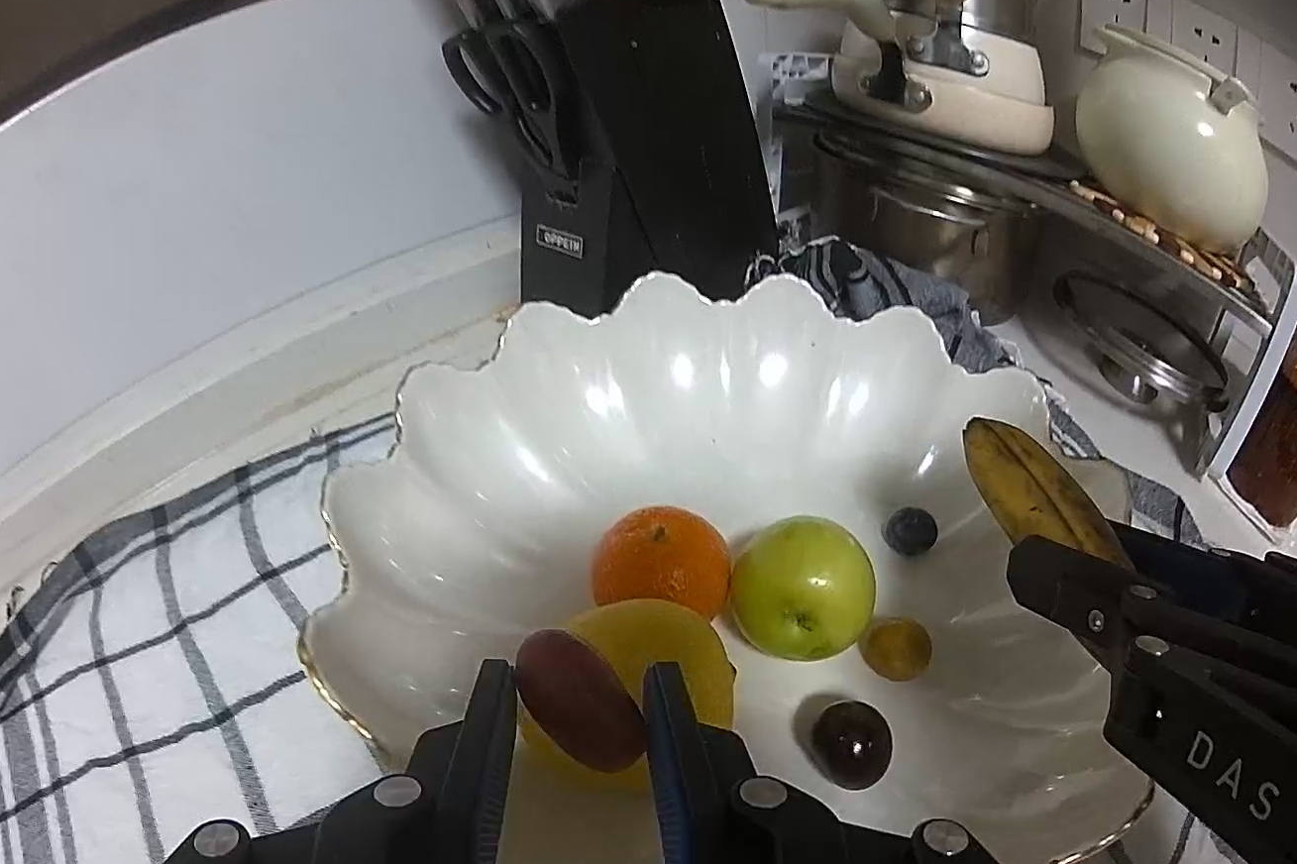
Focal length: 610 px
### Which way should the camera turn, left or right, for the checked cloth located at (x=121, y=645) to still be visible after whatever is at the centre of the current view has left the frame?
left

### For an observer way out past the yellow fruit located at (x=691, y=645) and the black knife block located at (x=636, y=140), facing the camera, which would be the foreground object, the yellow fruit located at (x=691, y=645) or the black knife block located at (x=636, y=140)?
the black knife block

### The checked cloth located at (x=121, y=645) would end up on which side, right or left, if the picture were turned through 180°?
right

